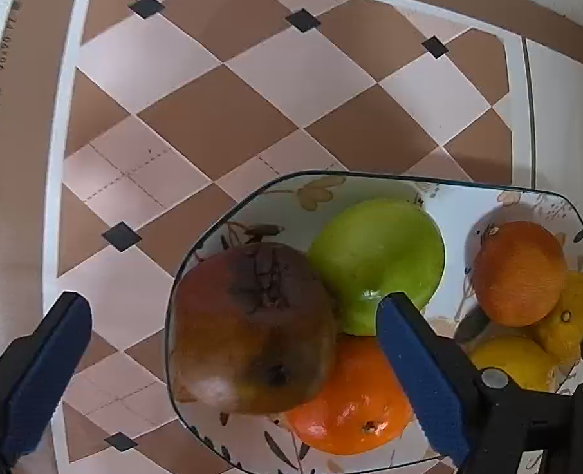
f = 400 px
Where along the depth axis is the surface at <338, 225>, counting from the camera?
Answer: It's roughly 152 millimetres from the lens.
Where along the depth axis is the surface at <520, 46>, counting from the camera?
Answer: It's roughly 218 millimetres from the lens.
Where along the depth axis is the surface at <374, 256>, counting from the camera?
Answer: It's roughly 143 millimetres from the lens.
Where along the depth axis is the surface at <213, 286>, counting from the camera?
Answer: It's roughly 125 millimetres from the lens.
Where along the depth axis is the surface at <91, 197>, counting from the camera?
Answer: It's roughly 170 millimetres from the lens.
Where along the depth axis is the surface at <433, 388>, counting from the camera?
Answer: It's roughly 82 millimetres from the lens.
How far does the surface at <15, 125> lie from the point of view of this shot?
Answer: Depth: 156 millimetres.
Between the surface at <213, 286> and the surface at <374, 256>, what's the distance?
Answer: It's about 59 millimetres.
